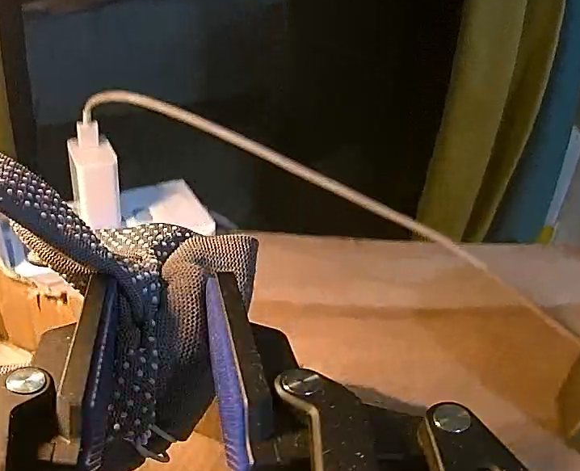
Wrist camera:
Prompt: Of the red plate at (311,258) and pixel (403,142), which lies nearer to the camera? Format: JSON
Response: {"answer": null}

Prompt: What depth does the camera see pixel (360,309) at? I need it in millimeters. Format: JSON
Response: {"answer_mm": 344}

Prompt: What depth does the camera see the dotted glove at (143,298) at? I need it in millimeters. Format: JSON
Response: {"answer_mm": 116}

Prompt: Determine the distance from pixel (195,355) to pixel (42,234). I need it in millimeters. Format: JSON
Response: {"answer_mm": 47}

